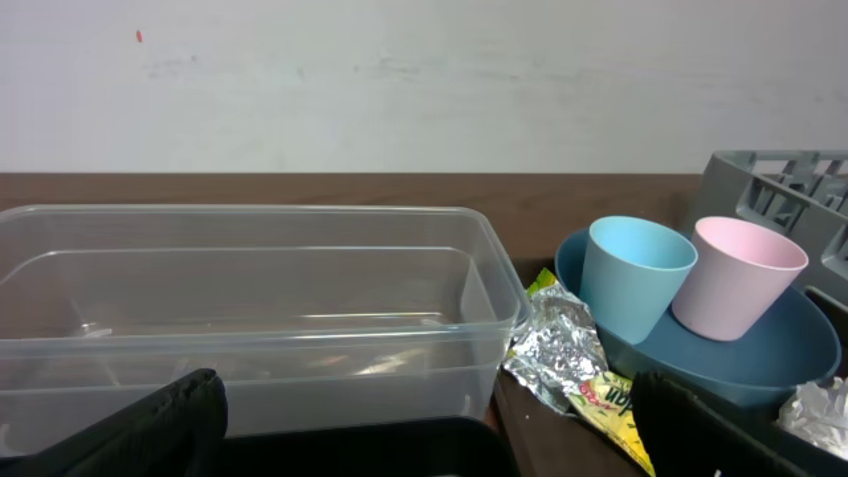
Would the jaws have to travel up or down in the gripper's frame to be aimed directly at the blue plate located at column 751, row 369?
down
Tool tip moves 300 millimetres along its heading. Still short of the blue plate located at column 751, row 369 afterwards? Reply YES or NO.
NO
